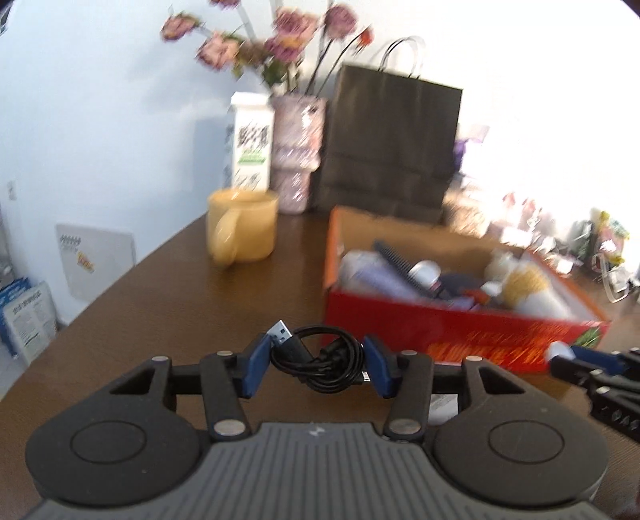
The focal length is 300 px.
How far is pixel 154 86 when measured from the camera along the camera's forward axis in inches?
23.55

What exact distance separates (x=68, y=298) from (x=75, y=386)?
3.813 feet

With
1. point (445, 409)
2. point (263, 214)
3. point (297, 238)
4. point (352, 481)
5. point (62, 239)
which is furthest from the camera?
point (62, 239)

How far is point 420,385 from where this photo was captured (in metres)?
0.078

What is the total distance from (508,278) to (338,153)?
1.282ft

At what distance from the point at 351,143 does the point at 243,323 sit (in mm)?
420

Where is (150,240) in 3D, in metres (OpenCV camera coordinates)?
(-0.499, -0.079, 0.791)

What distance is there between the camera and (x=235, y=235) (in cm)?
35.7

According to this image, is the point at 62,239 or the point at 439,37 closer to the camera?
the point at 439,37

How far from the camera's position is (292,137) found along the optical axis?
1.743 feet

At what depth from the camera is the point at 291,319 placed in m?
0.290

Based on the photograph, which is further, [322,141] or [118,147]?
[118,147]

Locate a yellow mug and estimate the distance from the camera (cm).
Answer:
[242, 226], 35.7 cm

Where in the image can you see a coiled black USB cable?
(320, 358)

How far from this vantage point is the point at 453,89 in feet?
1.523

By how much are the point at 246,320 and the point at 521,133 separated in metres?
0.764

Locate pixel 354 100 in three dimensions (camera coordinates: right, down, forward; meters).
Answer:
(0.071, -0.321, 0.510)

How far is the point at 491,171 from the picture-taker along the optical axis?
0.510 meters

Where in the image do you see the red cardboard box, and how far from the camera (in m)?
(460, 336), 0.216 m

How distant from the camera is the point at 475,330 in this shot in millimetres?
212
